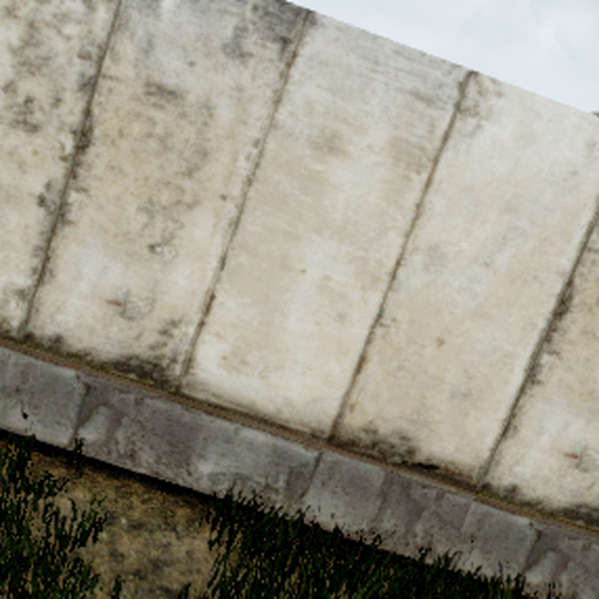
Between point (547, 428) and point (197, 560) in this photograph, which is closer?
point (197, 560)

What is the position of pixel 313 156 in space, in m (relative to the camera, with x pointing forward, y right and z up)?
(4.69, 0.09, 1.03)

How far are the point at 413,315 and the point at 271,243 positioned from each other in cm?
119

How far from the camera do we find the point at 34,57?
4.47m

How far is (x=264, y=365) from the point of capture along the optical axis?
16.7 ft

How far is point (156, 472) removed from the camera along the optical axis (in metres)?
5.26

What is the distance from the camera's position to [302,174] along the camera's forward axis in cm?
473

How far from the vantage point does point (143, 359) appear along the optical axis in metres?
5.06

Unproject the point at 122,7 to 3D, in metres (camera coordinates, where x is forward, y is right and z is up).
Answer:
(4.40, -1.21, 2.00)

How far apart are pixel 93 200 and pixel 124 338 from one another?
105 centimetres

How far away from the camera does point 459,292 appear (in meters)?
4.99

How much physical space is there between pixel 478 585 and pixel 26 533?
10.9 ft

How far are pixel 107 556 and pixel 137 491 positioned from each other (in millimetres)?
801

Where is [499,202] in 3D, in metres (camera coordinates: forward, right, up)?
(4.81, 1.44, 0.72)

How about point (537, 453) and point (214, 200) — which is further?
point (537, 453)

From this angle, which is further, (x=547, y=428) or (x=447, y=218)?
(x=547, y=428)

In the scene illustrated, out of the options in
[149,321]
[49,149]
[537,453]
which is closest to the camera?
[49,149]

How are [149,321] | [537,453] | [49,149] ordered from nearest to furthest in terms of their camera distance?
[49,149] < [149,321] < [537,453]

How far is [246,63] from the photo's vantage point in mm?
4516

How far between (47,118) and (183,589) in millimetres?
3307

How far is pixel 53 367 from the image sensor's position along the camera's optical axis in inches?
198

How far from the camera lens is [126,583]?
4.38 meters

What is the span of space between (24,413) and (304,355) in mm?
2157
